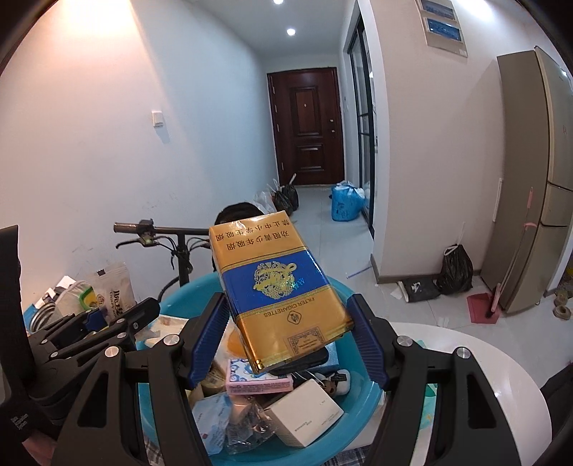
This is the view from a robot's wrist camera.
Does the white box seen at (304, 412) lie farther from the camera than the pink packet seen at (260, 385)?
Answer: No
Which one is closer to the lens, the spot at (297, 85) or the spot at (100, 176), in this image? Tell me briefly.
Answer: The closer one is the spot at (100, 176).
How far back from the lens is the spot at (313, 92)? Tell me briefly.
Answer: 10.0 ft.
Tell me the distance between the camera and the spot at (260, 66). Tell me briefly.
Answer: About 8.7 ft.
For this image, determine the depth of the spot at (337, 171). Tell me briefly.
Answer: 11.9 ft from the camera.
